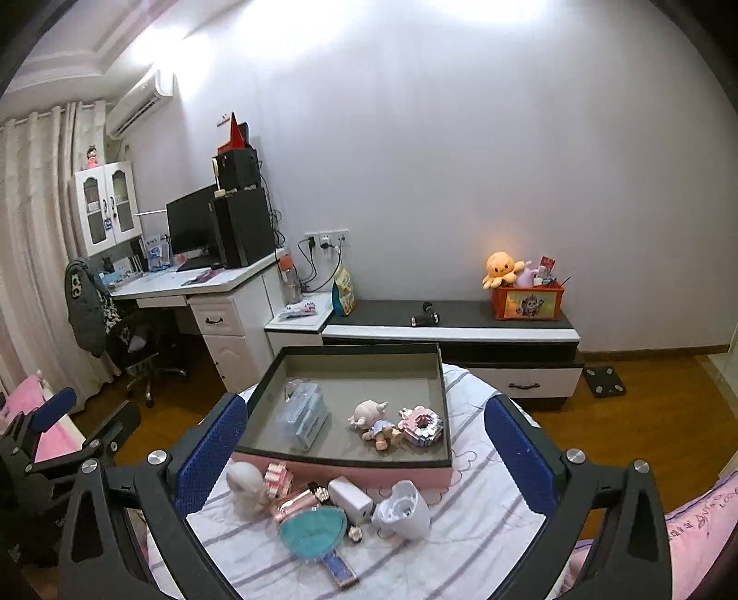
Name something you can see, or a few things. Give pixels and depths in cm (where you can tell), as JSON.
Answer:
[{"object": "white charger", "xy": [351, 499], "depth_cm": 25.8}, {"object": "shiny pink tube", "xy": [295, 501], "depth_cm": 25.3}, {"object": "big flat box", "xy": [406, 476], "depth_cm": 28.1}, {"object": "round bench", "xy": [485, 499], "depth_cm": 25.8}, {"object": "pink block toy", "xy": [278, 478], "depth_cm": 27.2}, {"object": "teal hand mirror", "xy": [314, 531]}]

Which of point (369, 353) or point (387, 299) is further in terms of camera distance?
point (387, 299)

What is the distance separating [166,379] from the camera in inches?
68.10

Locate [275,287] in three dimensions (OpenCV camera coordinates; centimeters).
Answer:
(-46.9, -15.5, 145.2)

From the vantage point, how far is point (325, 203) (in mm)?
1393

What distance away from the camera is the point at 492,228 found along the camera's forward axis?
1.24 m

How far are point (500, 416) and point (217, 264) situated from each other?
1605mm

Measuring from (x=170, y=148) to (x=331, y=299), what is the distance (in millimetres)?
1652

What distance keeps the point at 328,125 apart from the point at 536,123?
3.390 ft

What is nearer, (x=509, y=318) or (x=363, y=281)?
(x=509, y=318)

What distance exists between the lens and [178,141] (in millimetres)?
1389

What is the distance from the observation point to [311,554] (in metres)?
0.21

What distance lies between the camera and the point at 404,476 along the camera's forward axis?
0.28 metres

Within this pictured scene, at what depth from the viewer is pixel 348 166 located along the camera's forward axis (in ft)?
4.18

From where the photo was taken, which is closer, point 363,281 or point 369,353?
point 369,353

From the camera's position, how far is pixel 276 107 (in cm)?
118.7

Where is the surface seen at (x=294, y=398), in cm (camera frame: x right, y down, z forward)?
(-9.6, 11.4, 37.7)

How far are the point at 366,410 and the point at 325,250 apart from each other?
4.077 ft
